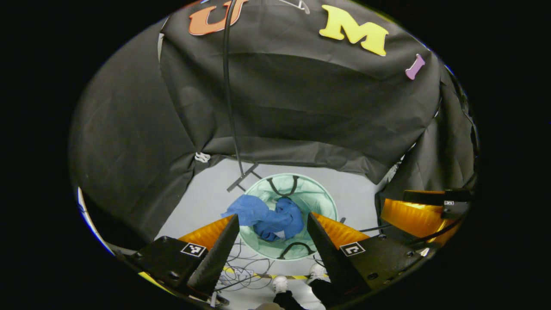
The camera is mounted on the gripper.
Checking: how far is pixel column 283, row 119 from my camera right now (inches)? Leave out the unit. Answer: 25.9
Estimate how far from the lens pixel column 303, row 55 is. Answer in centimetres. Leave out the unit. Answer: 37.7
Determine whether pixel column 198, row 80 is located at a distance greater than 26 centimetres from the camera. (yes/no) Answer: Yes
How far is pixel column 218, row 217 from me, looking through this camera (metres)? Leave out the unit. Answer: 0.672
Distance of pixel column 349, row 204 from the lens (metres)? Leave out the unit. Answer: 0.730
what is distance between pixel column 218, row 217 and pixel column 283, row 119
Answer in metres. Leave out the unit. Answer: 0.705
